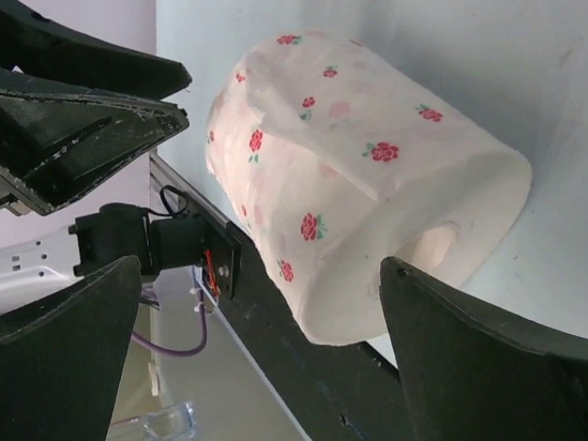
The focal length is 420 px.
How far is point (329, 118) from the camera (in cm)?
15.6
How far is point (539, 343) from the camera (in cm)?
7.1
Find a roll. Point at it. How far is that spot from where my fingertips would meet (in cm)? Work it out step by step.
Where the fingertips would meet: pixel (259, 263), depth ≈ 14.9 cm
Roll: pixel (347, 169), depth ≈ 14.0 cm
Forward = object depth − fingertip depth = 14.0 − 14.9 = -0.9 cm
Right of the fingertips ≈ 2.9 cm
Down from the fingertips ≈ -3.2 cm
Total distance = √(forward² + right² + down²) = √((-0.9)² + 2.9² + (-3.2)²) = 4.4 cm
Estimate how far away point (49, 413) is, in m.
0.09
